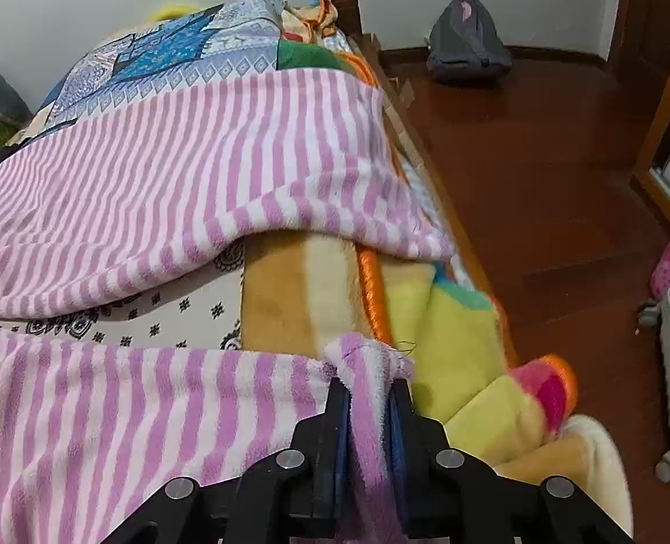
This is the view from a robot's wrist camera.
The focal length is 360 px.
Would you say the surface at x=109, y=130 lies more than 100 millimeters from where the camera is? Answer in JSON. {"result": true}
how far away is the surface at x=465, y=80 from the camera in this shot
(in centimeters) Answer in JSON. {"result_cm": 123.7}
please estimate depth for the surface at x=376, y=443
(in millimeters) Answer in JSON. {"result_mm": 88}
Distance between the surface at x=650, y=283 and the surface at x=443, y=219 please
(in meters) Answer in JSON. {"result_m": 0.738}
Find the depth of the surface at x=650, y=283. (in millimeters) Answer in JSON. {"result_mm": 637}
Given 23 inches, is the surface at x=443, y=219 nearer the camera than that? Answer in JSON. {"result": true}
